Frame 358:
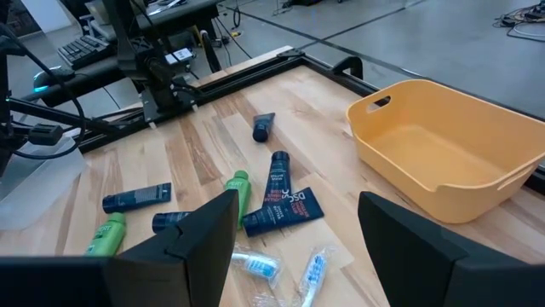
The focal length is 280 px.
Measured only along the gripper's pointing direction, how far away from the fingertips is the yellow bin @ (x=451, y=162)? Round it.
26 cm more.
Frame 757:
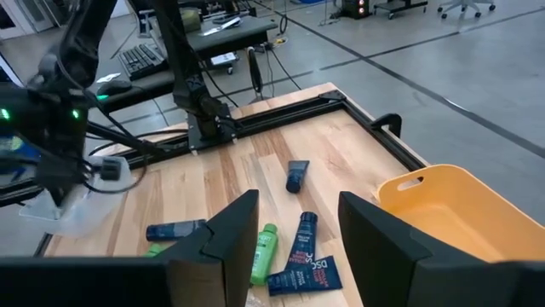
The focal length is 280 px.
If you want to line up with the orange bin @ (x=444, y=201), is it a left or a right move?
I'd say right.
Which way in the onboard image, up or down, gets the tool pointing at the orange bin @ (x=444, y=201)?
The gripper should go down.
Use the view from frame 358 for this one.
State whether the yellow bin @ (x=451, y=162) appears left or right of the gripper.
Hmm, right.
